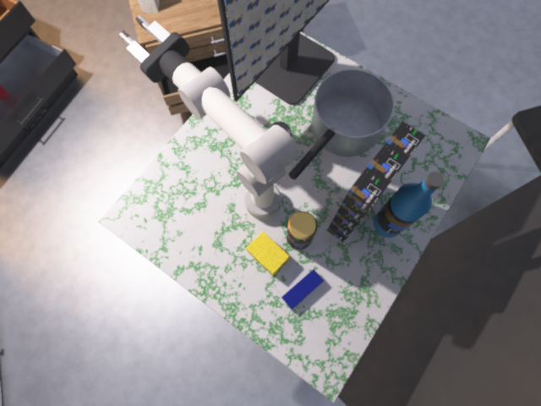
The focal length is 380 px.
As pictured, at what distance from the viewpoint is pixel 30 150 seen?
79.65 inches

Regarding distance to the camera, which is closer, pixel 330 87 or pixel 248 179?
pixel 248 179

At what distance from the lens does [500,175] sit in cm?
196.4

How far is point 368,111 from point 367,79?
0.098m

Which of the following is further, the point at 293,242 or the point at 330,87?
the point at 330,87

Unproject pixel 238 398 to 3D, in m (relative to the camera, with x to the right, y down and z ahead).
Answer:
(-0.137, 0.843, 1.640)

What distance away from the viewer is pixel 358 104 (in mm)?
1087

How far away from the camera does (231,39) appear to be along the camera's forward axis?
75.1 centimetres

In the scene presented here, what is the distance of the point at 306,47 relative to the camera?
45.01 inches

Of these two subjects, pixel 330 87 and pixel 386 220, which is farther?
pixel 330 87

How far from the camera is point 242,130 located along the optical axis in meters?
0.681

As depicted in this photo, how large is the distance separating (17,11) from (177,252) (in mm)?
1510

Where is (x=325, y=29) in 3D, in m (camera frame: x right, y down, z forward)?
(0.330, -1.035, 2.268)

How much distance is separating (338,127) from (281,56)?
259 millimetres

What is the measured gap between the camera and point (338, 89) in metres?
1.063

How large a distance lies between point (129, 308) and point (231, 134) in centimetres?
135.5

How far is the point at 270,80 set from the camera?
1.107m
